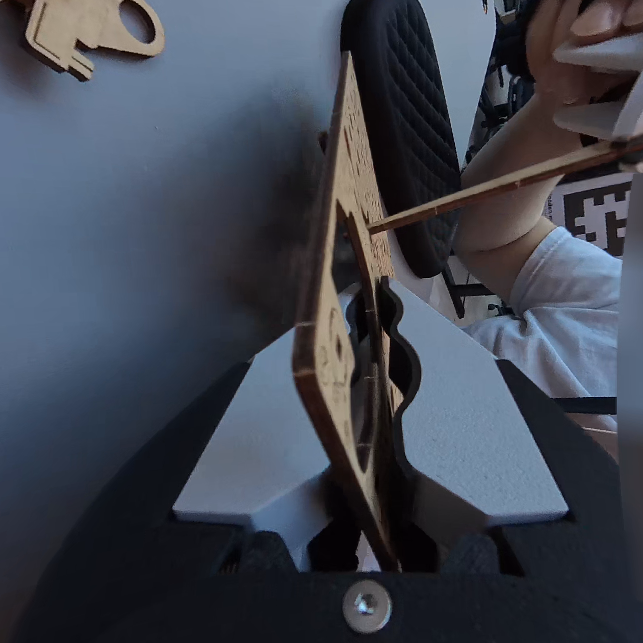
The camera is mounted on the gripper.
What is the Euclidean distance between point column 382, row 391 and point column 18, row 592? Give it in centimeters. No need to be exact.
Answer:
About 9 centimeters, straight-line.
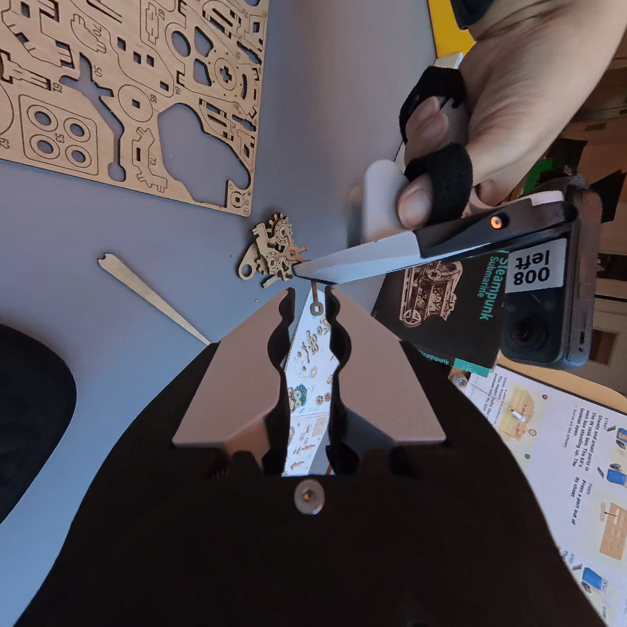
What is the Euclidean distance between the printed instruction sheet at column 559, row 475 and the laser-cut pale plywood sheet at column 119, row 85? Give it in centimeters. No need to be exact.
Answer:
About 58 centimeters, straight-line.
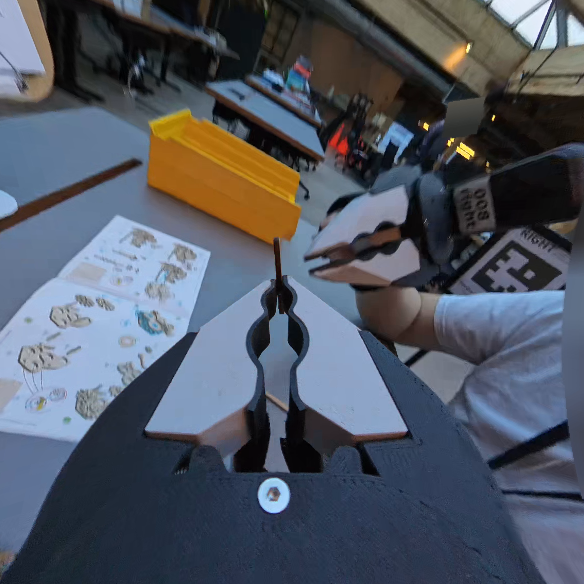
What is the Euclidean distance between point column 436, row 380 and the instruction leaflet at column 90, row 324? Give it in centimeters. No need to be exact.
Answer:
About 212 centimeters, straight-line.
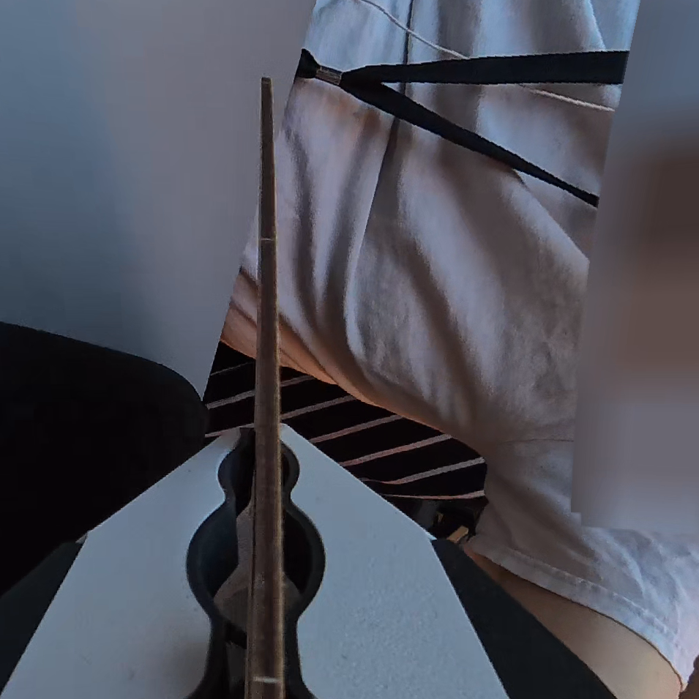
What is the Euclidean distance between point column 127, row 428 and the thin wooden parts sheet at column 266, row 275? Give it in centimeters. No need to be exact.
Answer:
About 15 centimeters, straight-line.
